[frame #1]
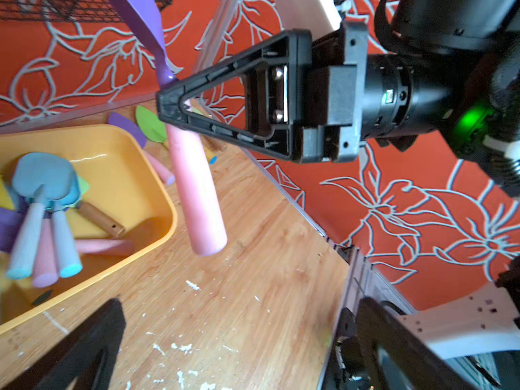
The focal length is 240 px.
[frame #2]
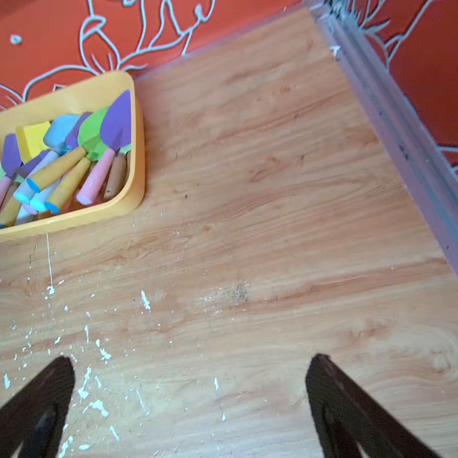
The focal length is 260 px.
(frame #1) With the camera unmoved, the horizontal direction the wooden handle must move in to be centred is right.
